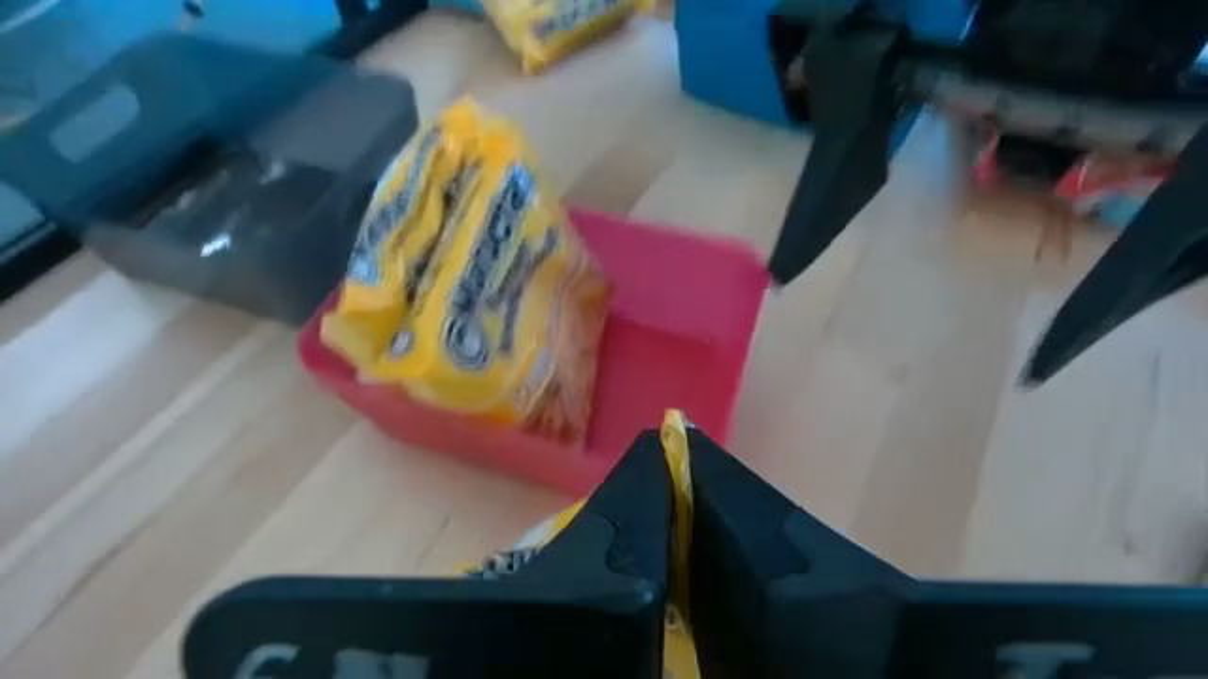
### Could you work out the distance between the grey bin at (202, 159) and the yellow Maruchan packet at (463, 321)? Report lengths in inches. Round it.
13in

